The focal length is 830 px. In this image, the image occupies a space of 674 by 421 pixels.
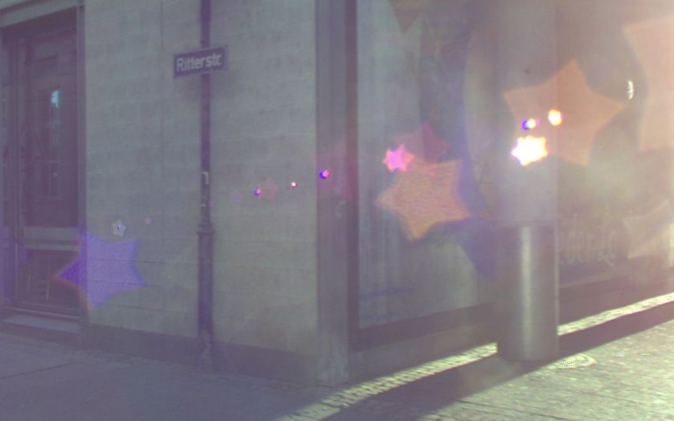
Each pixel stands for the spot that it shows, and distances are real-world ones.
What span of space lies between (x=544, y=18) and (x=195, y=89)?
2.99 metres

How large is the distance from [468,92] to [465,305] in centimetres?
188

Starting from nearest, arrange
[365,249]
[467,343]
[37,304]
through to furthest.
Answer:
[365,249] < [467,343] < [37,304]

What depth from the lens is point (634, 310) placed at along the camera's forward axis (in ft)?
38.1

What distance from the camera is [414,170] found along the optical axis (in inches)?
281

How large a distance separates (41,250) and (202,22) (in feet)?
11.8

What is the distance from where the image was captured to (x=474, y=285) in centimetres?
803

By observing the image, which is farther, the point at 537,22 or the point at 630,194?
the point at 630,194

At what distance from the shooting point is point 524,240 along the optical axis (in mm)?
7483

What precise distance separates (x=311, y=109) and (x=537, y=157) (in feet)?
7.28

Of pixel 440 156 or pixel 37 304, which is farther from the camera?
pixel 37 304

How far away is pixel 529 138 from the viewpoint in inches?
294

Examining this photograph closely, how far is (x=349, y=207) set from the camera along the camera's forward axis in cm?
628

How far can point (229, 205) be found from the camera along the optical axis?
6617 mm

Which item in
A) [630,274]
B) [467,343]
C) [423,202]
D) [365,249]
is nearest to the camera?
[365,249]

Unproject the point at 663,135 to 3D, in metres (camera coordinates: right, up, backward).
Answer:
(4.66, 1.07, -13.38)

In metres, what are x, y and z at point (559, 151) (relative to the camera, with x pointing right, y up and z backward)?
(1.83, 0.49, -7.57)

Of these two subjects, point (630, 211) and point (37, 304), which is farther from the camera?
point (630, 211)

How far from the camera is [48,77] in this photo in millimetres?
10790

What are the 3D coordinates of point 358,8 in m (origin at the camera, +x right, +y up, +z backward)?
(0.14, 1.48, -6.40)

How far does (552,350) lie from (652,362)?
0.84m

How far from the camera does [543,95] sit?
744 centimetres

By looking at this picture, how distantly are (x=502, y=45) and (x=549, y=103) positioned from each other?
2.07ft
